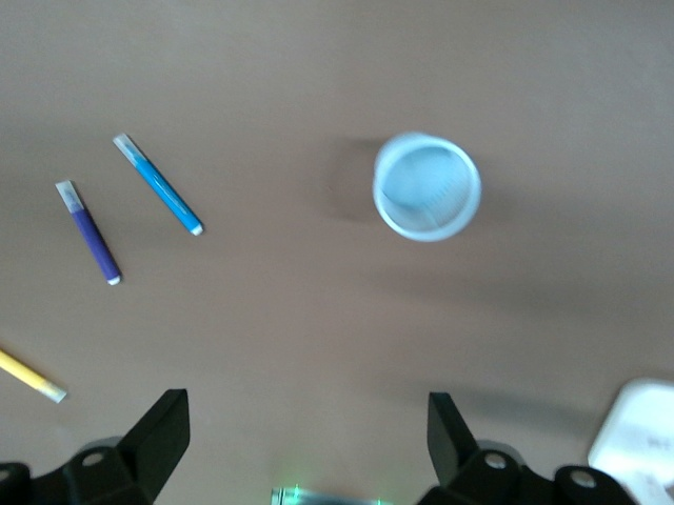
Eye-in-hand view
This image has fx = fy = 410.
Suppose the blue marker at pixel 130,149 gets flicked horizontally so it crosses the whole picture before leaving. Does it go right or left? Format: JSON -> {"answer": "right"}
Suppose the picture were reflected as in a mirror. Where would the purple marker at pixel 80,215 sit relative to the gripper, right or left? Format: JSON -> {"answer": "right"}
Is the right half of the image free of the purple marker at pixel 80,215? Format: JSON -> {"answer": "yes"}
